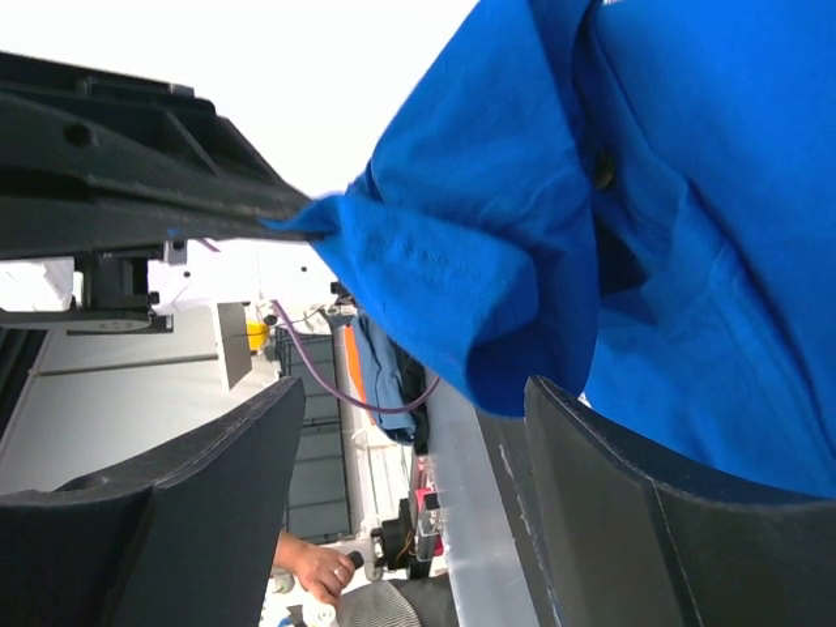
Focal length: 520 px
### Ignoring left-right and up-down, how far ahead of the fingers along the gripper's pointing direction is the blue cloth at x=460, y=241?
(1) 1.3 inches (2) 2.0 inches
(1) 1.3 inches

### To center the gripper on the blue cloth at x=460, y=241, go left or right?
(1) right (2) left
(1) right

